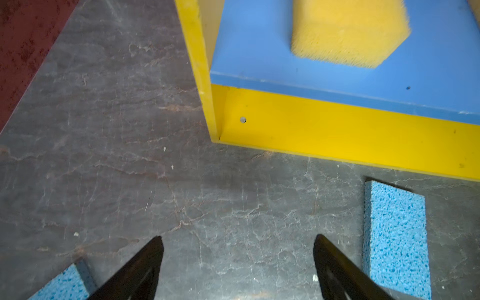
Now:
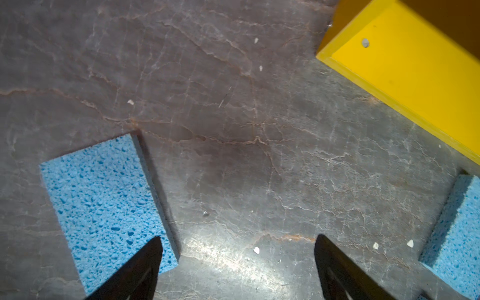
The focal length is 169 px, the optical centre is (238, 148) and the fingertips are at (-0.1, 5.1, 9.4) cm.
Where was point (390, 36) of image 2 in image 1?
[260, 108]
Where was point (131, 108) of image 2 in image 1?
[77, 239]
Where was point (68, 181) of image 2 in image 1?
out of view
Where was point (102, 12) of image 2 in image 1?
[50, 176]
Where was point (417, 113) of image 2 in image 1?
[304, 151]
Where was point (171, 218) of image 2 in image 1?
out of view
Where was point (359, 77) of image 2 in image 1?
[248, 144]
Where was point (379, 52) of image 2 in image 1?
[256, 121]
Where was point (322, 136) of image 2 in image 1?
[235, 198]
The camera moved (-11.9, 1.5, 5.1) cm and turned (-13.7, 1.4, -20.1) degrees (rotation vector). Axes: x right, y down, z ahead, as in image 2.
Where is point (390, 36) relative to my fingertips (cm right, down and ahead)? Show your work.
In image 1: (260, 108)
Lens distortion: small
Without the rotation = (260, 108) rotated by (13.7, -1.4, 20.1) degrees = (278, 74)
Shift in x = 278 − 390 = -112 px
Pixels from centre = 278 − 238 = 40 px
Depth = (focal length × move right − pixels from centre × move ahead) / shift = (169 × (-11.9) − 40 × 5.1) / (-112) = (-2011.1 − 204) / (-112) = -2215.1 / (-112) = 19.8 cm
Right of the camera ≈ 17.9 cm
Down from the camera ≈ -12.3 cm
From the fingertips = (right, down, depth) − fingertips = (17.9, -12.3, 19.8) − (-0.1, 5.1, 9.4) = (18.0, -17.4, 10.4) cm
Is that point where the fingertips would close? no
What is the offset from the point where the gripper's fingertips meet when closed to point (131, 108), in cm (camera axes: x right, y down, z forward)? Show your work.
In image 1: (77, 239)
Lens distortion: small
Without the rotation = (77, 239) rotated by (13.7, -1.4, 20.1) degrees = (64, 137)
Shift in x = 64 − 131 = -67 px
Pixels from centre = 64 − 238 = -174 px
Depth = (focal length × move right − pixels from centre × move ahead) / shift = (169 × (-11.9) − (-174) × 5.1) / (-67) = (-2011.1 − (-887.4)) / (-67) = -1123.7 / (-67) = 16.8 cm
Right of the camera ≈ -10.6 cm
Down from the camera ≈ -3.7 cm
From the fingertips = (right, down, depth) − fingertips = (-10.6, -3.7, 16.8) − (-0.1, 5.1, 9.4) = (-10.5, -8.8, 7.4) cm
Is that point where the fingertips would close? no
